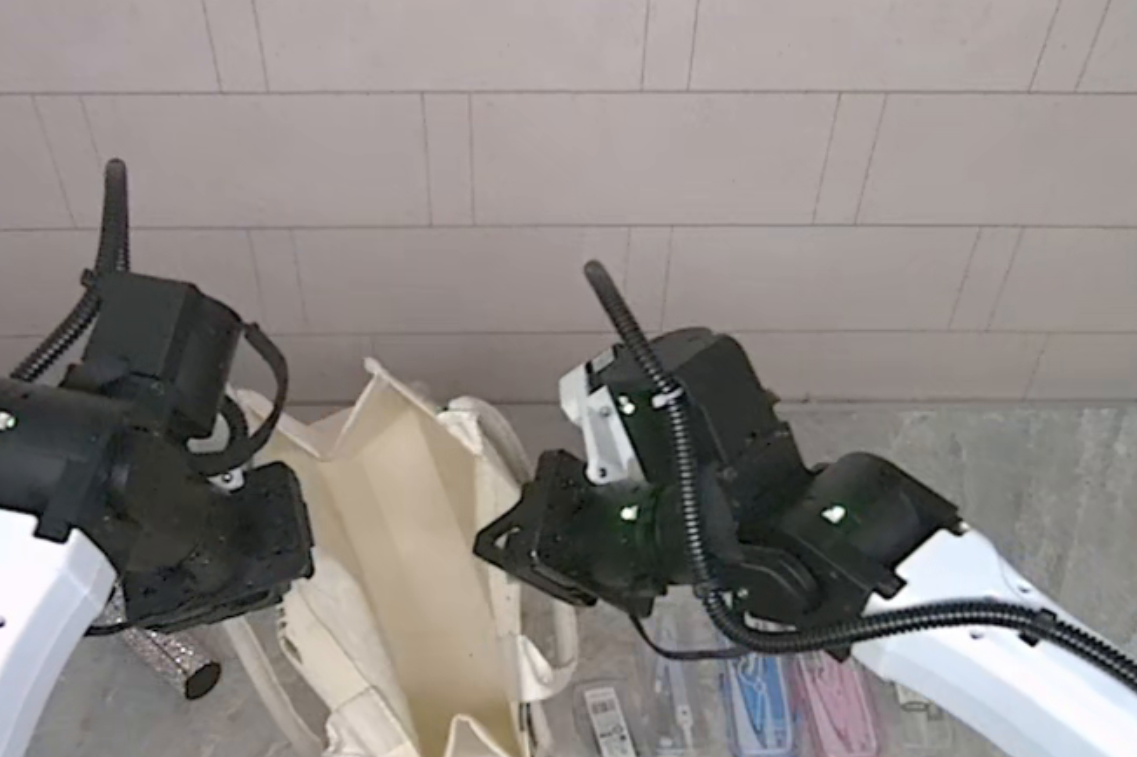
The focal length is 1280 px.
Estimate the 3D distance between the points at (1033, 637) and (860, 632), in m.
0.07
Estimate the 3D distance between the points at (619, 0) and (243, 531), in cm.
53.2
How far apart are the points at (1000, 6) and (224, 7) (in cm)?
57.4
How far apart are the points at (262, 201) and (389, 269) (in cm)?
12.6
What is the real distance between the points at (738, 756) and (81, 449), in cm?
62.7
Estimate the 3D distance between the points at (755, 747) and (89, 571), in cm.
61.1
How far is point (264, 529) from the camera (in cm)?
65.7
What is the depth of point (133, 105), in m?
1.00
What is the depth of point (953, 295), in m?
1.16
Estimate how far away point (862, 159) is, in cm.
105.0
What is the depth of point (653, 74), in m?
0.99
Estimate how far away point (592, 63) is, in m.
0.98
